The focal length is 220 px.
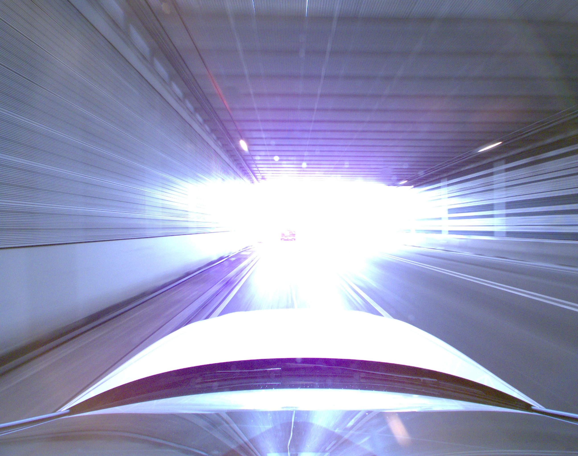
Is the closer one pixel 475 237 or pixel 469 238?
pixel 469 238

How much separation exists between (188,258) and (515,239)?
14.9 meters

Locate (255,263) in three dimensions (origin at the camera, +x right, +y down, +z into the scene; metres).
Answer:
(-1.61, 1.55, 9.33)

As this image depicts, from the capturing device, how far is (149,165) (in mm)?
4919

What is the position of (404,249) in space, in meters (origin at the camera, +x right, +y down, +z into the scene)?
(7.19, 1.47, 14.00)

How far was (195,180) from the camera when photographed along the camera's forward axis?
738 centimetres

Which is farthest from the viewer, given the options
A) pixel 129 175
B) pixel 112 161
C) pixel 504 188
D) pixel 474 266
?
pixel 504 188

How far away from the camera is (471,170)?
13.3m

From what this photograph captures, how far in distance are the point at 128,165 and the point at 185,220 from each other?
8.15 ft

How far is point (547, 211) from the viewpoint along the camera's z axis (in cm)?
942

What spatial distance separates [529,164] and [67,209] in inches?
634

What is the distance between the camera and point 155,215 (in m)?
5.11

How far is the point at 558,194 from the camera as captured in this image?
9.06 metres

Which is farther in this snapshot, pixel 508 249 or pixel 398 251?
pixel 398 251

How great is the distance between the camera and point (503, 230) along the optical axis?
1141 centimetres

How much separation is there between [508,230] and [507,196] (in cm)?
171

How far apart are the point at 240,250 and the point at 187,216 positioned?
24.0 feet

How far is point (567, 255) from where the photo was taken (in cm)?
772

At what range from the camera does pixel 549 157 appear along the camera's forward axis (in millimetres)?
9352

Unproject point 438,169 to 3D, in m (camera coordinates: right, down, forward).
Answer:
(9.49, -3.69, 14.06)

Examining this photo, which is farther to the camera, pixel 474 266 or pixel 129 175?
pixel 474 266

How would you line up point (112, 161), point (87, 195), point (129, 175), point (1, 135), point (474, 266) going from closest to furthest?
1. point (1, 135)
2. point (87, 195)
3. point (112, 161)
4. point (129, 175)
5. point (474, 266)

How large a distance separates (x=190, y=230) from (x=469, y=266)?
32.3ft
